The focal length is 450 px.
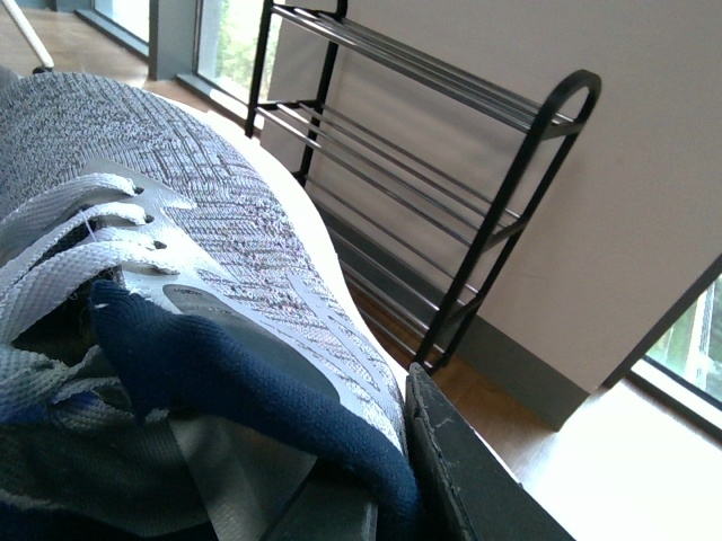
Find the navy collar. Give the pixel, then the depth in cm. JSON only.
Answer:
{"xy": [227, 372], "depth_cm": 6.5}

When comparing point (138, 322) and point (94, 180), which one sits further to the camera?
point (94, 180)

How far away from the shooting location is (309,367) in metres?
0.079

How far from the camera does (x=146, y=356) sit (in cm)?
7.0

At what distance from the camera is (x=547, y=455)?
2.691 ft

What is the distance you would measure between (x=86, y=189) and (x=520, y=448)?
857mm

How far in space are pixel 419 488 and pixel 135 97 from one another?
0.157 metres

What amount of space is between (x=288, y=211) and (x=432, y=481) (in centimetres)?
9.4

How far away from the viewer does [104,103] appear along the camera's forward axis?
0.155 m

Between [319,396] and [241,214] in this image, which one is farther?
[241,214]

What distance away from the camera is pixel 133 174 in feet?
0.434

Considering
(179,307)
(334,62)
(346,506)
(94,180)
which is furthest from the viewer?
(334,62)

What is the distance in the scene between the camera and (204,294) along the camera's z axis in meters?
0.090

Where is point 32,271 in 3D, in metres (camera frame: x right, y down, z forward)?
(-0.060, -0.001, 0.081)

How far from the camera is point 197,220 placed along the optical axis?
0.122m

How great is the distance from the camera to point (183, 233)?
0.377ft

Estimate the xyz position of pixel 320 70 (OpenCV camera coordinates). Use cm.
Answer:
(-7.6, -38.7, 84.3)

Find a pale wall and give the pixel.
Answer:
(631, 170)
